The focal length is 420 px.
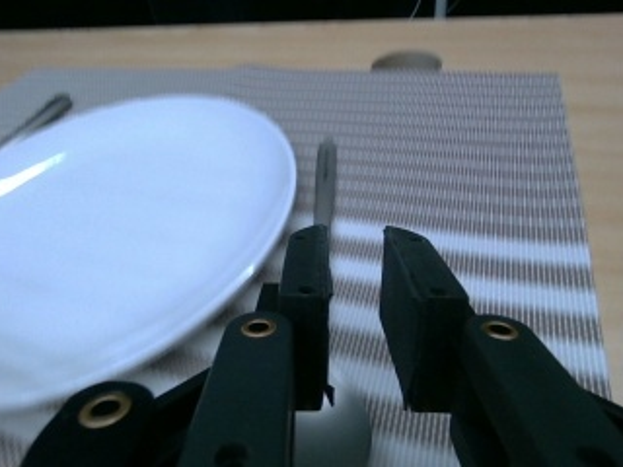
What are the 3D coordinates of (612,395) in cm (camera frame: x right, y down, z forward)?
(9.3, 5.0, 12.8)

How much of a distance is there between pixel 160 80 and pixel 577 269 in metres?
0.32

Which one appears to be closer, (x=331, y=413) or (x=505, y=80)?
(x=331, y=413)

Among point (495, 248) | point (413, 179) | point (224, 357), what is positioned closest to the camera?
point (224, 357)

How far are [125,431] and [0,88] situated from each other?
0.44m

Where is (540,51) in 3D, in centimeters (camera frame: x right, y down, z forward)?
(15.8, -12.6, 28.7)

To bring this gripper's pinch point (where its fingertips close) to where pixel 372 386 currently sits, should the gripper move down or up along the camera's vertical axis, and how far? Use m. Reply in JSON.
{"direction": "down", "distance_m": 0.045}

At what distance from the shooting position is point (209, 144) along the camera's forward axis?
0.25 metres

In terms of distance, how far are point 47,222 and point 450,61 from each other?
273 millimetres

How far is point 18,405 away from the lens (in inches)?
5.33

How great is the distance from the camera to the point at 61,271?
0.20 m

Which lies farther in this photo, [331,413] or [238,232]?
[238,232]

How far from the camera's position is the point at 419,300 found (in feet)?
0.24

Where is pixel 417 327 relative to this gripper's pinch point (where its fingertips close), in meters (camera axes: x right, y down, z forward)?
(0.008, 0.010, -0.039)

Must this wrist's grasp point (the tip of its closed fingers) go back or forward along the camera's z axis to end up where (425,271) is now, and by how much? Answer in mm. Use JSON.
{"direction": "back", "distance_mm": 31}

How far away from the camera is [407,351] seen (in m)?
0.08

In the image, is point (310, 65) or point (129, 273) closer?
point (129, 273)

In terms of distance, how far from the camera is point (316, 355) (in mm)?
76

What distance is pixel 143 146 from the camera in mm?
260

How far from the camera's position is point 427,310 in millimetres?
72

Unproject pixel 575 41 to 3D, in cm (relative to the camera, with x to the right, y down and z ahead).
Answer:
(18.5, -13.4, 29.0)

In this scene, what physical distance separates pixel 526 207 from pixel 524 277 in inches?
1.60

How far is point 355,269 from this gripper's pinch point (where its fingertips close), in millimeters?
65

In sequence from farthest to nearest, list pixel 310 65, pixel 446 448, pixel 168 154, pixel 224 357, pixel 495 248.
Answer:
pixel 310 65, pixel 168 154, pixel 495 248, pixel 446 448, pixel 224 357

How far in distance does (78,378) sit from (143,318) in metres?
0.03

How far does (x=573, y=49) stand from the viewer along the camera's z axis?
0.28m

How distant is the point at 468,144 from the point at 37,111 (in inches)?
12.11
